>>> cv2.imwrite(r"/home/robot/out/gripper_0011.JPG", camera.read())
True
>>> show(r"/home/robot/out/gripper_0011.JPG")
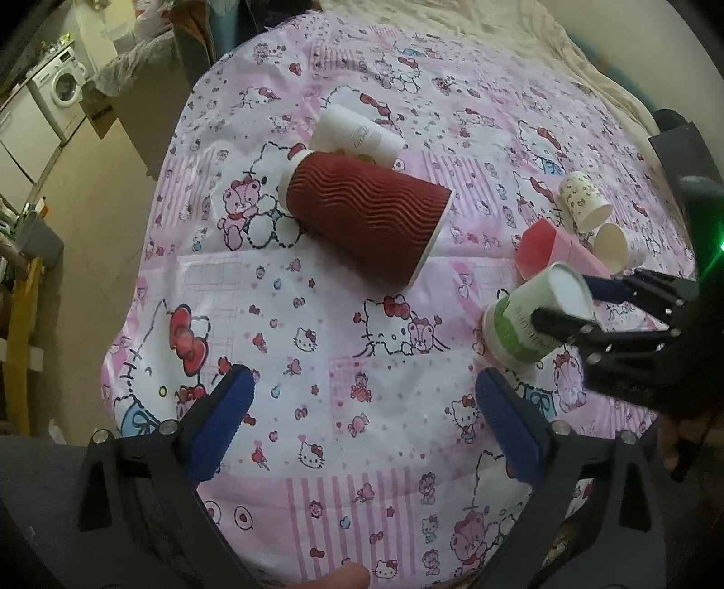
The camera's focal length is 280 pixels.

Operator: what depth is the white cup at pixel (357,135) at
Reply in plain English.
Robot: Estimated at 0.23 meters.
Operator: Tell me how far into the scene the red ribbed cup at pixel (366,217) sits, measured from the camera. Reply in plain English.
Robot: The camera is 0.18 meters from the red ribbed cup at pixel (366,217).
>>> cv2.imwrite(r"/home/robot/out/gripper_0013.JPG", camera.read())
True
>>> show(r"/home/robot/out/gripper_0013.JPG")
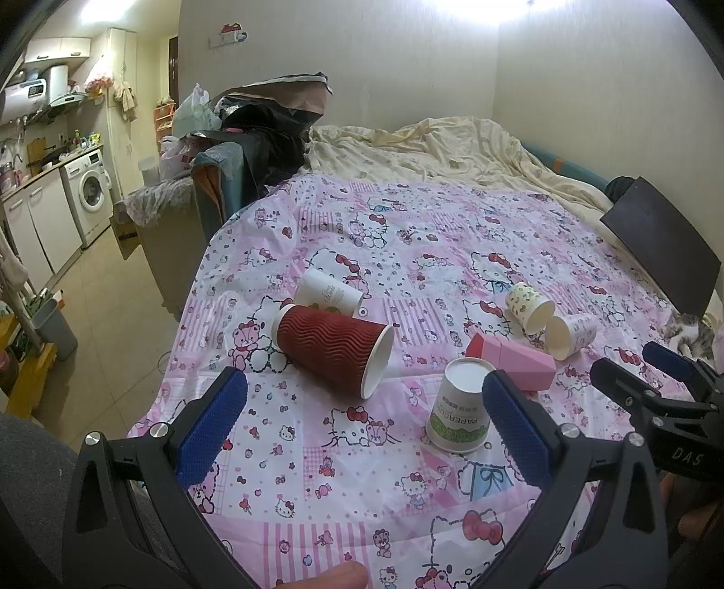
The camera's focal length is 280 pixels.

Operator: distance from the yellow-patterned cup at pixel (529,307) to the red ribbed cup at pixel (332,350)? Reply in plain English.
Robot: I'd say 0.31 meters.
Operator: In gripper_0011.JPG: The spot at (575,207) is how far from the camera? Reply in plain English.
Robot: Roughly 0.29 meters from the viewpoint.
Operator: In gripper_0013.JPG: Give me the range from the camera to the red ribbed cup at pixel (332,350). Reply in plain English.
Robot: 0.27 meters or so.
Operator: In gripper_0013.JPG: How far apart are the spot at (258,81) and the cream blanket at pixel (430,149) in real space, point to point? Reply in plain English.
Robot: Around 1.06 meters, point to point.
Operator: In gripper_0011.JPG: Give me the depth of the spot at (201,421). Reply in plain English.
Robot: About 0.07 meters from the camera.
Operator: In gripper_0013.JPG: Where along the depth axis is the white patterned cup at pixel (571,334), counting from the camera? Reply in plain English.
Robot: That's 0.31 meters.
